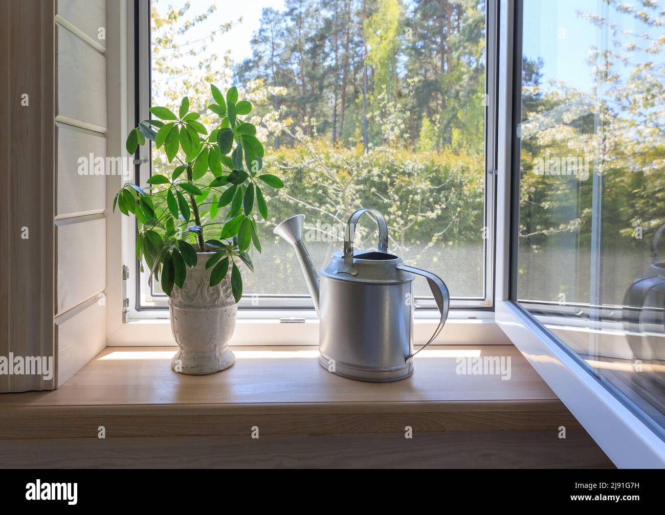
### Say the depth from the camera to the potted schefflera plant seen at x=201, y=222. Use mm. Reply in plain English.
The camera is 1133 mm from the potted schefflera plant seen at x=201, y=222.

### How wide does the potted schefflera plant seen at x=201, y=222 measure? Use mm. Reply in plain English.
About 236 mm, judging by the image.

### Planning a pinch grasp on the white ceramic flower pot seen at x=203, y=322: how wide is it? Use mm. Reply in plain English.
Around 102 mm across.

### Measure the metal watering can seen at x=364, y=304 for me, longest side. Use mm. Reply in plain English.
Roughly 300 mm at its longest.

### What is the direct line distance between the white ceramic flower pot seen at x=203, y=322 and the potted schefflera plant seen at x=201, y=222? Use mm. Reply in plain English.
Looks like 164 mm.

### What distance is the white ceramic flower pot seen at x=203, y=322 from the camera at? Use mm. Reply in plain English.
It's about 1097 mm away.

